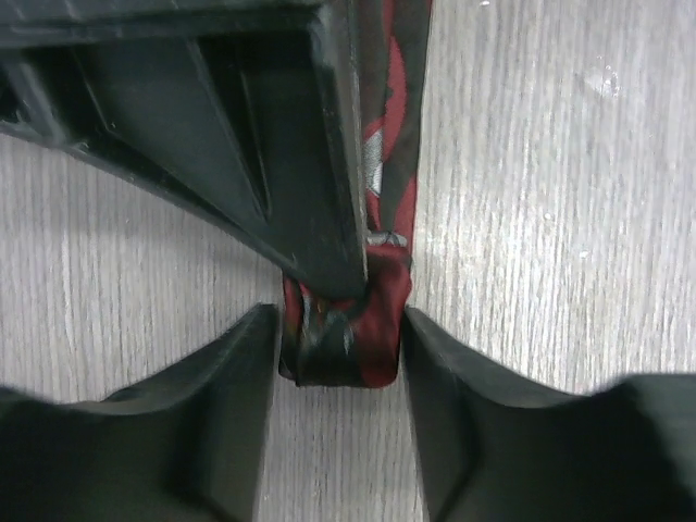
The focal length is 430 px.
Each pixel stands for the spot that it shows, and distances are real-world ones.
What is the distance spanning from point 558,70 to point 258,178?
0.12 metres

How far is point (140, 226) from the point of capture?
15.6 centimetres

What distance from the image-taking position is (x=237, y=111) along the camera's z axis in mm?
85

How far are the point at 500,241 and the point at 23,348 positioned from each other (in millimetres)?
182

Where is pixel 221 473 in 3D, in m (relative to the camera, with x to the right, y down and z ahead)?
(-0.024, 0.040, 0.081)

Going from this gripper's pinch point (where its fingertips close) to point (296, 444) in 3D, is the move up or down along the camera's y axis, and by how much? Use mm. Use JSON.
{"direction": "down", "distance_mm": 49}

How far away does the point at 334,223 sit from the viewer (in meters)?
0.10

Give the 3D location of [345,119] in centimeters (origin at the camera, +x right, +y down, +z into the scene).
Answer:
(-0.1, -2.7, 8.1)

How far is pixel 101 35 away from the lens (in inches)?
2.65

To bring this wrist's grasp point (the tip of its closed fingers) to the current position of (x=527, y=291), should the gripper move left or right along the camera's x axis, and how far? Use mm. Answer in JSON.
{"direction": "right", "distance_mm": 67}

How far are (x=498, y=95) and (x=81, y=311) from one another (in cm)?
17.1

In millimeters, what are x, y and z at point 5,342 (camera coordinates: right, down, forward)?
(-131, 30, 161)

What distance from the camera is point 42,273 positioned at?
158 millimetres

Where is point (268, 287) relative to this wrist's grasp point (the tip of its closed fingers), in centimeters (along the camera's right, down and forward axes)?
(-2.6, -0.9, 0.6)

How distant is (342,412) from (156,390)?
9.4 cm

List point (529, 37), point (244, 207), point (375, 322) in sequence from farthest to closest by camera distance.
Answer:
point (529, 37) → point (375, 322) → point (244, 207)

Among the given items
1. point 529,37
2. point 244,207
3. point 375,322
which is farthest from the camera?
point 529,37

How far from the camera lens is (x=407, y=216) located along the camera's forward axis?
0.15 metres

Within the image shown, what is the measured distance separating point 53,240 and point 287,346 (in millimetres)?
101

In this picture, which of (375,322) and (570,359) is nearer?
(375,322)

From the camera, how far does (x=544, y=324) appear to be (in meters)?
0.15

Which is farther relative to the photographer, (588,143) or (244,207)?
(588,143)

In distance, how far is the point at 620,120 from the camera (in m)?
0.15

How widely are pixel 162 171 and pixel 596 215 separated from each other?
0.457 feet

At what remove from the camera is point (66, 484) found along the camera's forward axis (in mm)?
42

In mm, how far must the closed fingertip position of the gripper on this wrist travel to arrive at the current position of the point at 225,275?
44
